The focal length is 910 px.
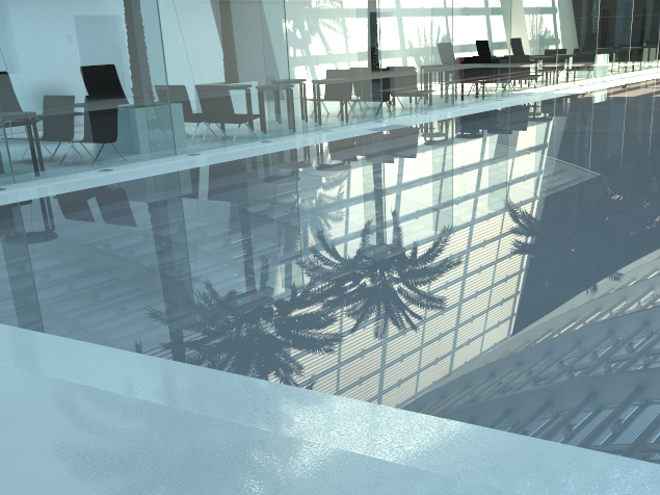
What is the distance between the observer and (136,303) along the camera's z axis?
249 inches

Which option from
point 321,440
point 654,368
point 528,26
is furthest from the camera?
point 528,26

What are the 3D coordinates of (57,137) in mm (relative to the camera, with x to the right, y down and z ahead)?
(-3520, -1359, 12522)

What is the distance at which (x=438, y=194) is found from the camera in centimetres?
1007

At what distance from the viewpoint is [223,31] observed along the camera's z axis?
1493cm

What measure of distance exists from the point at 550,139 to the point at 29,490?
12.3 metres

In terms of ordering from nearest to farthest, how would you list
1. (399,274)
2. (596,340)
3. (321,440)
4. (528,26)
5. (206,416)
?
(321,440)
(206,416)
(596,340)
(399,274)
(528,26)

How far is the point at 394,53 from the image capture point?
18853 mm

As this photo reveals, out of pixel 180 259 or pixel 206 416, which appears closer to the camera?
pixel 206 416

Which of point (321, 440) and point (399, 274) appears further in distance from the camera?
point (399, 274)

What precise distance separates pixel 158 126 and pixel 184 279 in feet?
24.3

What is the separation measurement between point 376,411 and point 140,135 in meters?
10.2

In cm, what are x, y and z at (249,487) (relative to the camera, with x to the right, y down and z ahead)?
(-31, 91, 341)

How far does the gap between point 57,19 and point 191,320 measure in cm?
780

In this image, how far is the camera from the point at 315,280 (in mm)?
6710

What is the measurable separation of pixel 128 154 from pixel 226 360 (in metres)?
8.94

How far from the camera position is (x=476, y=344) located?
5.10 m

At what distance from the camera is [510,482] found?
3378 millimetres

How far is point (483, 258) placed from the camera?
7.13 metres

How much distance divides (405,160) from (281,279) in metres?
6.45

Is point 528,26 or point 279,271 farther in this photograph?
point 528,26

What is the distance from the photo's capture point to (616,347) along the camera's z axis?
4.92m

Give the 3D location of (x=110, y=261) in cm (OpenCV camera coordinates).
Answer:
(-179, 13, 764)
